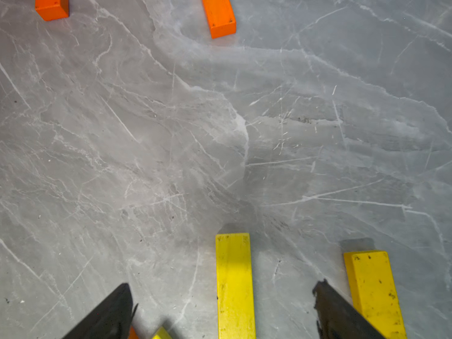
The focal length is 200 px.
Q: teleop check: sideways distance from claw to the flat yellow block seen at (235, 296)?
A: 0.8 cm right
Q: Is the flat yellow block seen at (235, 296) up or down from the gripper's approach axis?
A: down
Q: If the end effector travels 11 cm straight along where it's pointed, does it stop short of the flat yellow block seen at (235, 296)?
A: no
